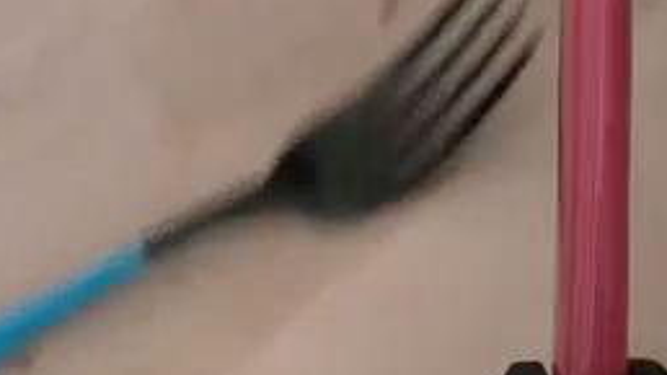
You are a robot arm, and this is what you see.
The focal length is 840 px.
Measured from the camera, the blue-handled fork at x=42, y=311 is 20 cm away.
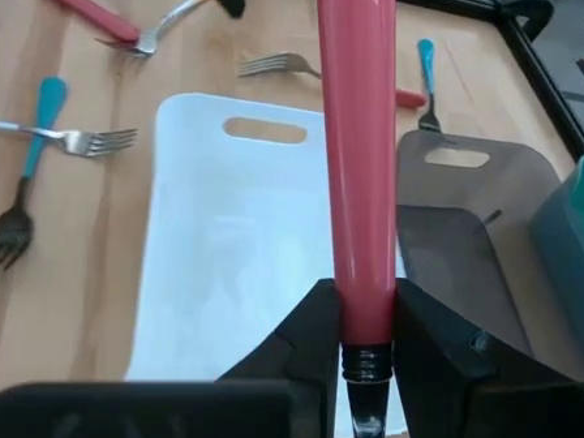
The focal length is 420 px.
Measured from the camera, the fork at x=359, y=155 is 9 cm away.
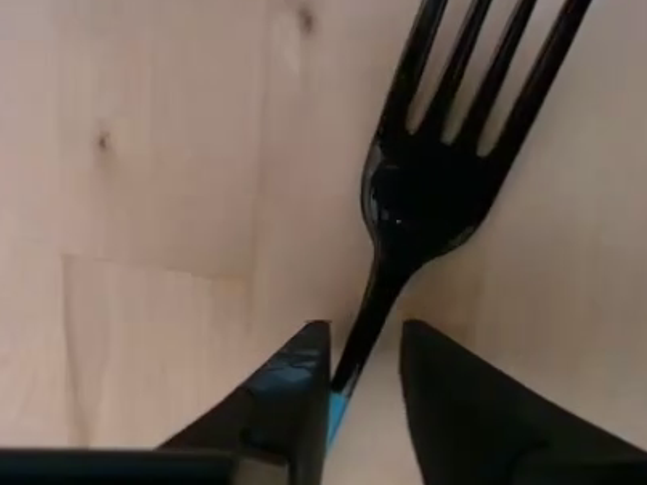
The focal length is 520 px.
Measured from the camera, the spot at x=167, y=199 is 10 cm away.
